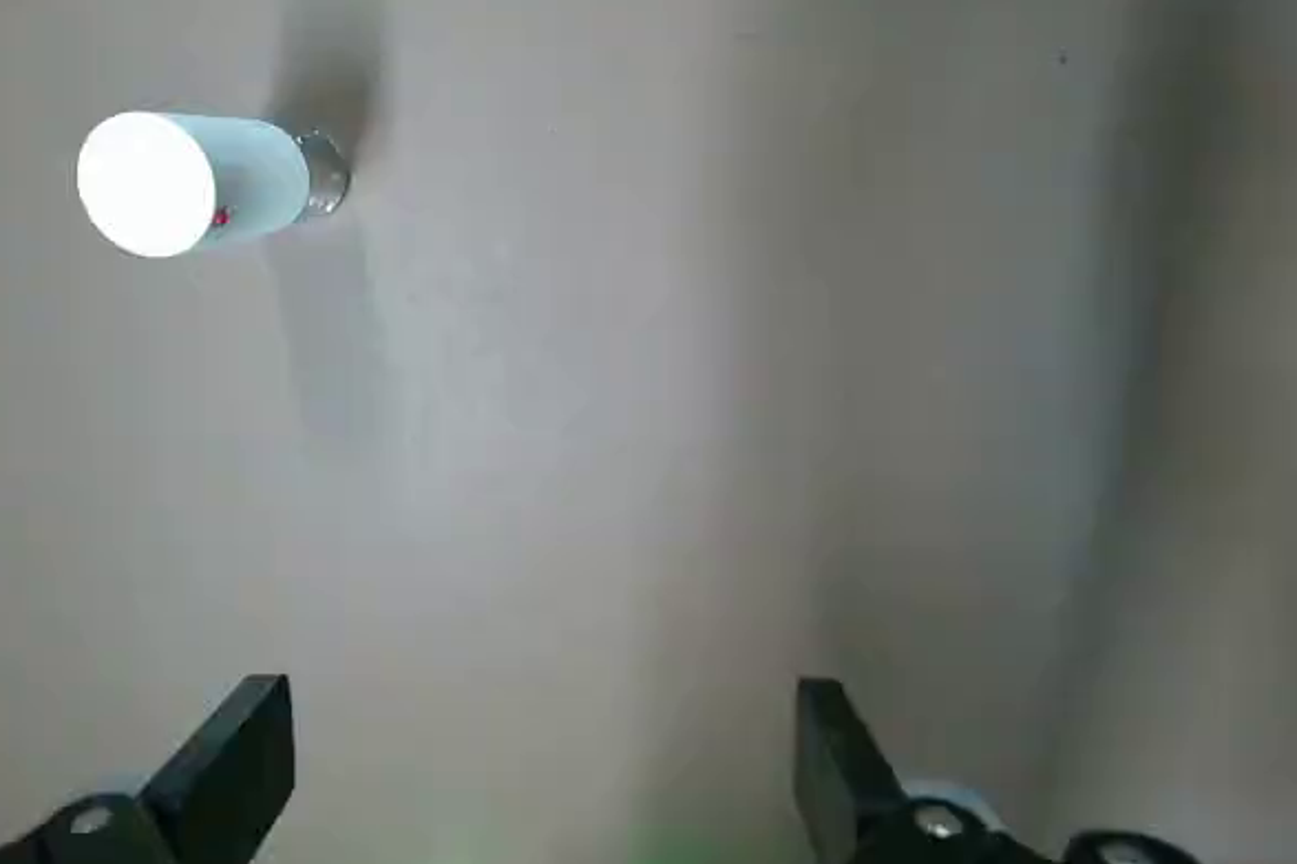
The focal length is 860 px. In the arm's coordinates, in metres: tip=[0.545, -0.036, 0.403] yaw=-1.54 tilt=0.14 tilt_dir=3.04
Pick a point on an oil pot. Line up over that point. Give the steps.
Oil pot: at (195, 184)
Spot straight below the gripper: (605, 325)
Error right in the picture ≈ -0.167 m
Error up in the picture ≈ 0.090 m
Picture right, in the arm's axes = (cos(yaw), sin(yaw)) = (cos(-1.54), sin(-1.54)) = (0.031, -1.000)
Picture up, in the arm's axes = (-sin(yaw), cos(yaw)) = (1.000, 0.031)
Move = error right * picture right + error up * picture up = -0.167 * (0.031, -1.000) + 0.090 * (1.000, 0.031) = (0.085, 0.170) m
Goal = tip + move = (0.545, -0.036) + (0.085, 0.170) = (0.630, 0.134) m
Distance to move = sqrt(0.085^2 + 0.170^2) = 0.190 m
Lined up before moving (within 0.02 m)? 0.190 >= 0.02, so no
